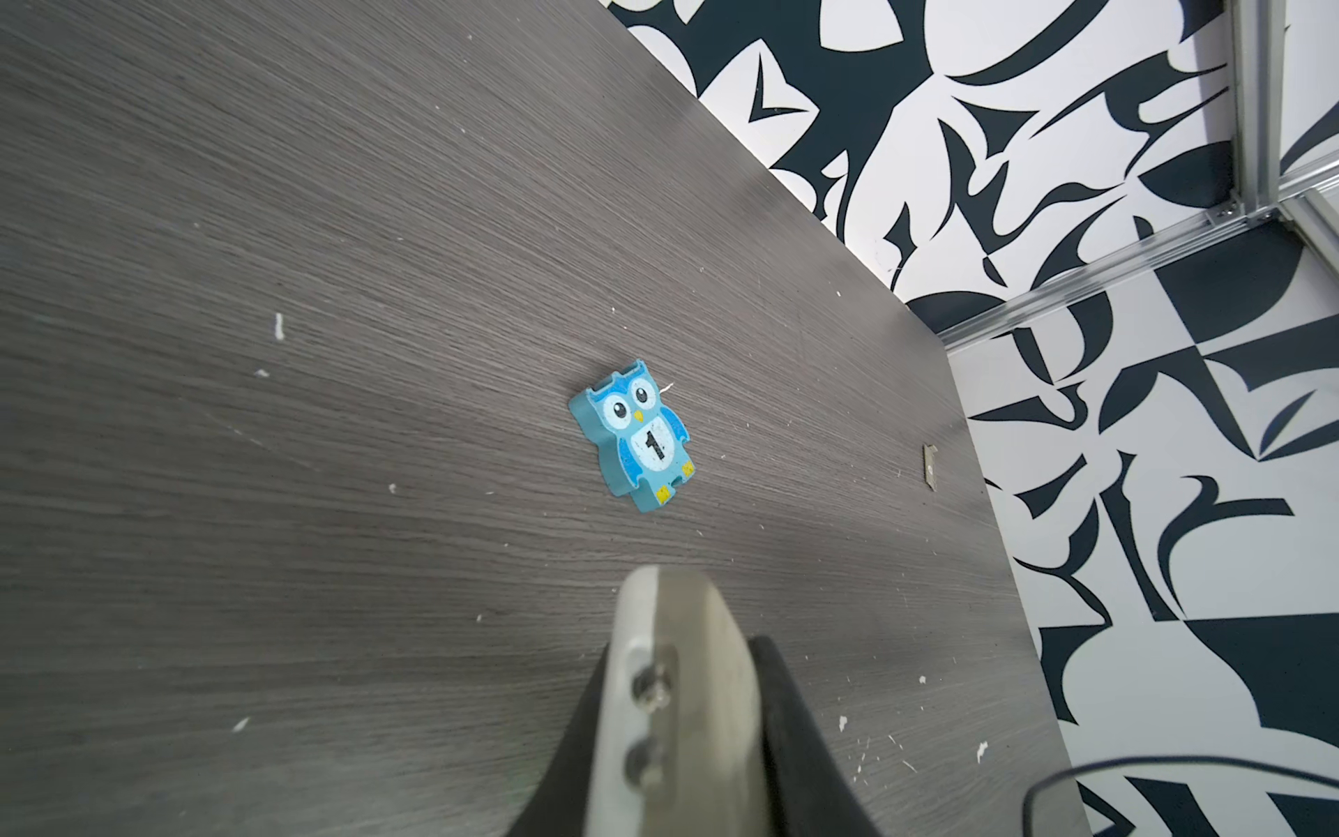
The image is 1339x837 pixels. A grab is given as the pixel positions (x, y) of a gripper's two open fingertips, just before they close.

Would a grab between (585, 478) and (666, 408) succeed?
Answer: Yes

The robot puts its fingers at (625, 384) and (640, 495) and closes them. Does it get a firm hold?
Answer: No

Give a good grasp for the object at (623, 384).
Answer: [[619, 360], [646, 523]]

